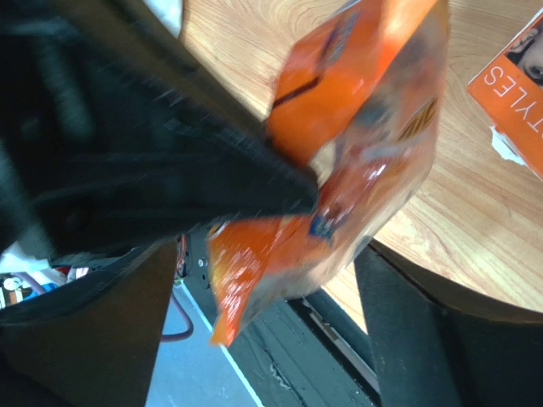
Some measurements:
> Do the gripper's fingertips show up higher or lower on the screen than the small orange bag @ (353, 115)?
lower
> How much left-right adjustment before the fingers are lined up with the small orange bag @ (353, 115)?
0.9 in to the right
